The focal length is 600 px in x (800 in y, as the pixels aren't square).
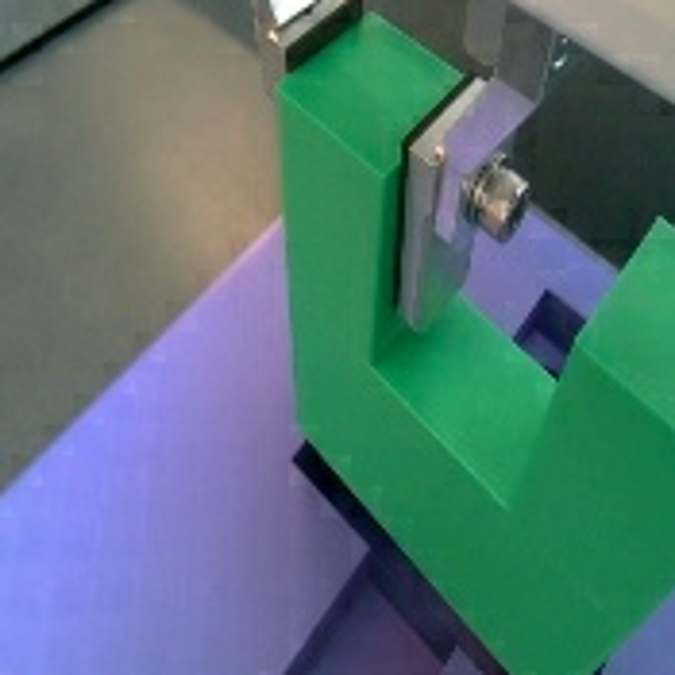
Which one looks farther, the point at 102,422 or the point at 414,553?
the point at 102,422

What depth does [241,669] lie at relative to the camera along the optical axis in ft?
0.56

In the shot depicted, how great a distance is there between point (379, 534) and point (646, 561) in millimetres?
108

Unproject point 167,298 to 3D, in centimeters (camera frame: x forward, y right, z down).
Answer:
(30.0, -8.4, -1.4)

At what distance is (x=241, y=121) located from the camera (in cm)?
36.0

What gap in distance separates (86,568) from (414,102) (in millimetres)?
143

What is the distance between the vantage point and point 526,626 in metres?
0.15

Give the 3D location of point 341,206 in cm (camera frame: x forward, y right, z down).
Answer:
(12.8, 0.1, -2.1)

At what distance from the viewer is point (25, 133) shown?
0.35 meters

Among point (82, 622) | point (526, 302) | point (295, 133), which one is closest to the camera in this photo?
point (295, 133)

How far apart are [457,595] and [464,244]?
0.08 meters

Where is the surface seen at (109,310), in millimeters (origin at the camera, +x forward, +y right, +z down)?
(296, -112, -10)

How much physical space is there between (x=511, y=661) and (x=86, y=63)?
36.1 cm

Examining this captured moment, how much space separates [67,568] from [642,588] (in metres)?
0.16

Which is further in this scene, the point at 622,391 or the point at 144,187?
the point at 144,187

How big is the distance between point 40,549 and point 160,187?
0.611 feet

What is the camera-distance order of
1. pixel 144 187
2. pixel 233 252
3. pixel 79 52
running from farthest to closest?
pixel 79 52, pixel 144 187, pixel 233 252

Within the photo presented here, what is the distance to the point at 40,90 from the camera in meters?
0.37

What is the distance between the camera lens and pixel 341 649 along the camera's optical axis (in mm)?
194

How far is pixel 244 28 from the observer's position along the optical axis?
402 millimetres

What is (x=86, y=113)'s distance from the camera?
0.36 m

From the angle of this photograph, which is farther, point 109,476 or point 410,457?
point 109,476

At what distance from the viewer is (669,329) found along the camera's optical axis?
0.323ft
